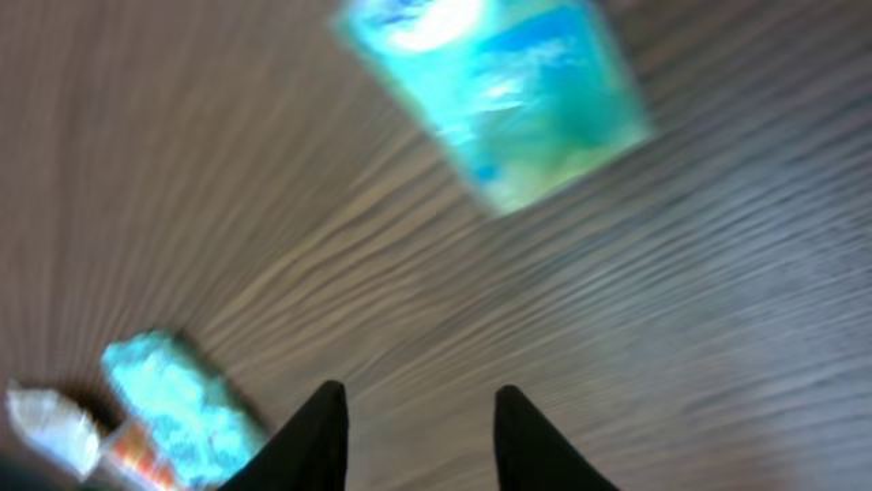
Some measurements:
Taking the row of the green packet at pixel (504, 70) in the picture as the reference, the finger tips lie below it.
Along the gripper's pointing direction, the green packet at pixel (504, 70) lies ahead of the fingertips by 5 centimeters.
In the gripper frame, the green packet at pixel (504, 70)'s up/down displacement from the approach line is 6 centimeters up.
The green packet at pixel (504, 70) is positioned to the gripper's right.
